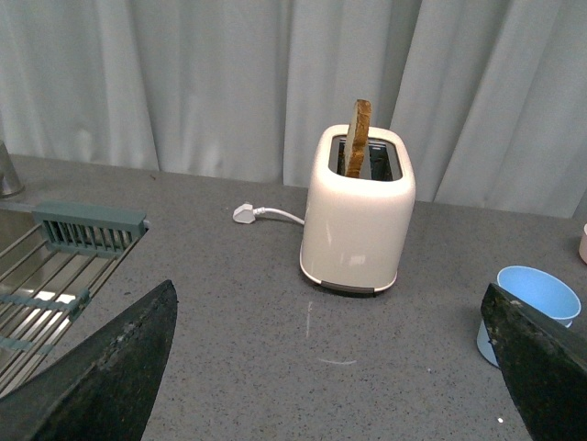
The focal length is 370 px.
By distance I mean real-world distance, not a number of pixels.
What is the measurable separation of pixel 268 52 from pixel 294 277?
38.6 cm

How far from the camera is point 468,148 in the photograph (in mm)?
644

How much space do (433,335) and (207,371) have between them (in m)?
0.271

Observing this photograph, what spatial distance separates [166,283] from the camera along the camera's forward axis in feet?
0.313

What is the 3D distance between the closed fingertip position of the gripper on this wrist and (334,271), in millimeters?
376

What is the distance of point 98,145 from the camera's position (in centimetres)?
78.4

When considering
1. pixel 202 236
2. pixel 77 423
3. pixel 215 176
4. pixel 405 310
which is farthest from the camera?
pixel 215 176

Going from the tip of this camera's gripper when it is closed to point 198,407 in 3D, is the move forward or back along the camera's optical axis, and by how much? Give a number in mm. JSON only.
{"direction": "forward", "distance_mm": 256}

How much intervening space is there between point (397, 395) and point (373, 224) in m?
0.186

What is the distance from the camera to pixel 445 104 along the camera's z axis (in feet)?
2.051

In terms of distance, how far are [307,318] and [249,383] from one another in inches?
4.42

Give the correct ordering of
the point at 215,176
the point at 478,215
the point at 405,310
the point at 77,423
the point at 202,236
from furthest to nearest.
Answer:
the point at 215,176 → the point at 478,215 → the point at 202,236 → the point at 405,310 → the point at 77,423

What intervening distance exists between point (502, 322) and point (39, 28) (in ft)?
2.766

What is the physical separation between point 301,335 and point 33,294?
40.4cm

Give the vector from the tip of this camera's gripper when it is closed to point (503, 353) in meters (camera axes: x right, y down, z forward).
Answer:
(0.042, 0.013, -0.012)

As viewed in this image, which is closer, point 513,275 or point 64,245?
point 513,275

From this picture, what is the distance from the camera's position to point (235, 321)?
0.451 m

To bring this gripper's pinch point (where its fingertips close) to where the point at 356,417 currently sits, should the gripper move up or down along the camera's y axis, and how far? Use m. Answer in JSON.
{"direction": "down", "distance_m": 0.170}

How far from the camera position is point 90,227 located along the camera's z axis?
63.1 centimetres

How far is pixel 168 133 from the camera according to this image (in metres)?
0.746

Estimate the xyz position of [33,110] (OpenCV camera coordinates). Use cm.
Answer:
(-53.7, -23.8, 75.1)

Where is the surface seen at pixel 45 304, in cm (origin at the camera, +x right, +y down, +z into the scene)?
(-35.3, 11.2, 51.8)

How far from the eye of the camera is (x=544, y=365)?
0.077 m

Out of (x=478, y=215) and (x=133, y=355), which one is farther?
(x=478, y=215)

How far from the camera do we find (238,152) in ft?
2.437

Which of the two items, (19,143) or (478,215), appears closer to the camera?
(478,215)

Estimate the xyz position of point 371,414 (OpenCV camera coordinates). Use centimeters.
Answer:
(7.9, 18.7, 36.2)
